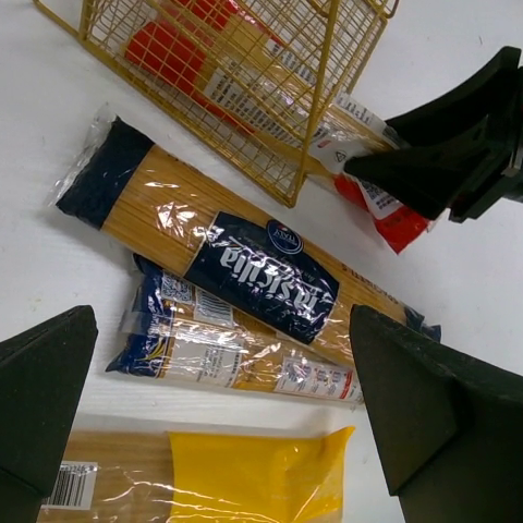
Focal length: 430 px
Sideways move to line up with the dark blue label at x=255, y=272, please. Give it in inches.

0.8 in right

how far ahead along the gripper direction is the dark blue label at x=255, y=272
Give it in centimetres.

~9.7 cm

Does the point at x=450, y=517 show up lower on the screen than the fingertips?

yes

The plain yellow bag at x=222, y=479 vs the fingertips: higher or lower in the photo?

lower

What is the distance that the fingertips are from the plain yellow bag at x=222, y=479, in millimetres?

~170 mm

